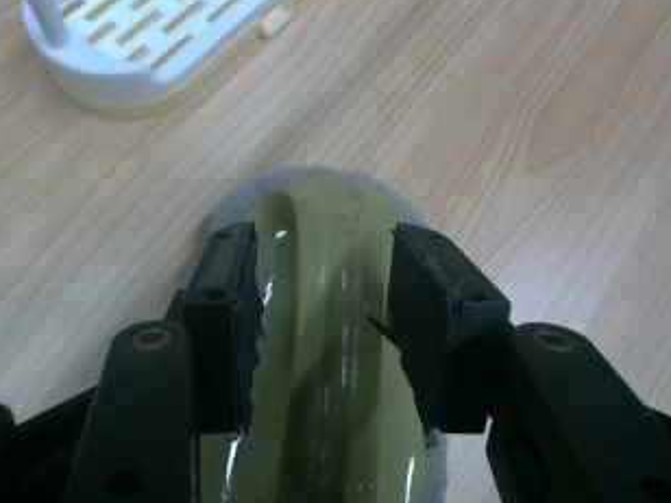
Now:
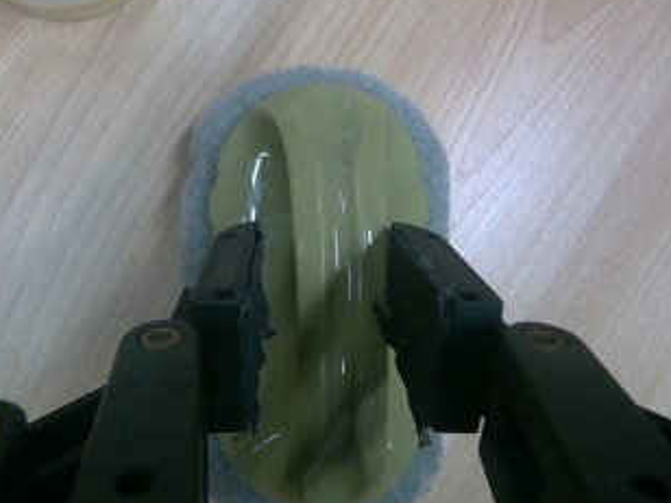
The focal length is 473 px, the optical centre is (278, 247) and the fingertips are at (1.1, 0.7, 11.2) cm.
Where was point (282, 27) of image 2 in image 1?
[298, 140]
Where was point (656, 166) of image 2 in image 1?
[644, 287]
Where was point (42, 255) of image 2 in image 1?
[53, 312]
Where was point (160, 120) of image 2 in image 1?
[183, 205]
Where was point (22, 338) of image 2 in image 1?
[15, 392]
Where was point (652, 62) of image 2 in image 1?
[628, 196]
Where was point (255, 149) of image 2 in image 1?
[272, 228]
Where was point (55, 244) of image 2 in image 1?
[67, 303]
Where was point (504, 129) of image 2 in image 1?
[496, 241]
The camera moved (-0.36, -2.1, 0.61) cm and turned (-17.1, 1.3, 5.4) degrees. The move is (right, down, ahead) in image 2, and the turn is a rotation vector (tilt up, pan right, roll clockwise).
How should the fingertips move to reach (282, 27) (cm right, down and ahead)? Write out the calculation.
In image 1: (298, 140)
Lens distortion: small
Corrected for the turn = (298, 140) rotated by (17.1, -1.3, -5.4) degrees = (270, -25)
Shift in y = -25 - 27 = -52 px
Pixels from centre = -25 - 247 = -272 px
Depth = (focal length * move down - pixels from centre * move ahead) / shift = (473 * (-2.1) - (-272) * 0.61) / (-52) = (-993.3 - (-165.92)) / (-52) = -827.38 / (-52) = 15.9 cm
Right of the camera = (x - centre x) * depth / focal length = (282 - 278) * 15.9 / 473 = 0.1 cm
Down from the camera = (y - centre y) * depth / focal length = (27 - 247) * 15.9 / 473 = -7.4 cm
From the fingertips = (right, down, depth) - fingertips = (0.1, -7.4, 15.9) - (1.1, 0.7, 11.2) = (-1.0, -8.1, 4.7) cm
Between the fingers? no
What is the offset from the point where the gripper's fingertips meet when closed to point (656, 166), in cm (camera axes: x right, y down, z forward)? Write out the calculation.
In image 1: (644, 287)
Lens distortion: small
Corrected for the turn = (644, 287) rotated by (17.1, -1.3, -5.4) degrees = (633, 110)
Shift in y = 110 - 166 = -56 px
Pixels from centre = 110 - 247 = -137 px
Depth = (focal length * move down - pixels from centre * move ahead) / shift = (473 * (-2.1) - (-137) * 0.61) / (-56) = (-993.3 - (-83.57)) / (-56) = -909.73 / (-56) = 16.2 cm
Right of the camera ~ 13.1 cm
Down from the camera ~ -2.8 cm
From the fingertips = (right, down, depth) - fingertips = (13.1, -2.8, 16.2) - (1.1, 0.7, 11.2) = (12.0, -3.5, 5.0) cm
Between the fingers? no
